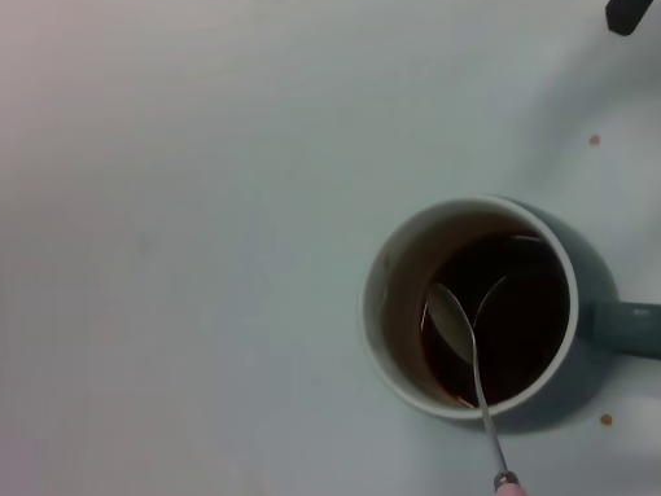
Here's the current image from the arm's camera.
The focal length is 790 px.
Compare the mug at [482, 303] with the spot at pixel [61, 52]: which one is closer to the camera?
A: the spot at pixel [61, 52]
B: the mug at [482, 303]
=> B
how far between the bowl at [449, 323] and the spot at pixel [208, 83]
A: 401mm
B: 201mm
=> B
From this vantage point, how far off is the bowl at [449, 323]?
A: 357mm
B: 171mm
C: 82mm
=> A
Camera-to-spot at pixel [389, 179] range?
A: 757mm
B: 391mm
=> B
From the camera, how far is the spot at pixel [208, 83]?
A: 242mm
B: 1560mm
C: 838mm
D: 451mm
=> D
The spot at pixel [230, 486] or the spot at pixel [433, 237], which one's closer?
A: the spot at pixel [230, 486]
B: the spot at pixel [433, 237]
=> B
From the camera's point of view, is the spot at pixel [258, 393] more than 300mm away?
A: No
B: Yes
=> B
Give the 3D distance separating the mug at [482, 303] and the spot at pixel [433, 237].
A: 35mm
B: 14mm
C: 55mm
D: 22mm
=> C
